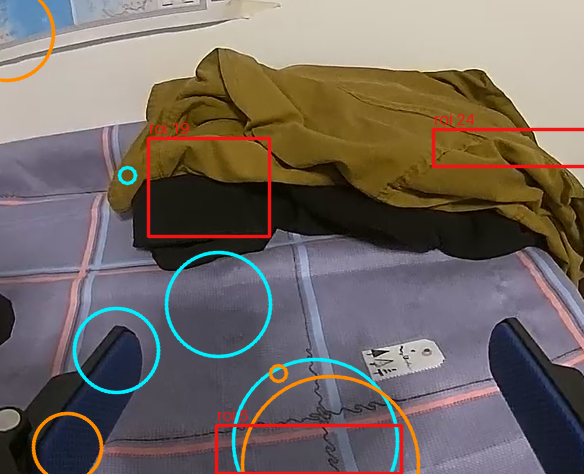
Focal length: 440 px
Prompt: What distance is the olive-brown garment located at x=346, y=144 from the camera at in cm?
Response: 27.6

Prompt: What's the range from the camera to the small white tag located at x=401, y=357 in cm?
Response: 24.0

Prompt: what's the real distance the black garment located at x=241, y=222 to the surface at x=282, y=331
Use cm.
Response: 8.0

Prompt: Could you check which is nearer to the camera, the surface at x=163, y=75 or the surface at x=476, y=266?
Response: surface at x=476, y=266

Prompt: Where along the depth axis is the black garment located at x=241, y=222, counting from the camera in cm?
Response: 29.2

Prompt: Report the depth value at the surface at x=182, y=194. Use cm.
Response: 29.5

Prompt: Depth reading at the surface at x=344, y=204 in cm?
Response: 28.9

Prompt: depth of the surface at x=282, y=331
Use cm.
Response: 26.2

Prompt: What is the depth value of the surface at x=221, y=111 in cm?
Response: 31.9

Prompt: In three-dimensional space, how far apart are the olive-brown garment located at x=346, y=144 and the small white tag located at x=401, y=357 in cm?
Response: 13.9

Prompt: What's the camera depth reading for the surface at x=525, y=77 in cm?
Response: 38.9

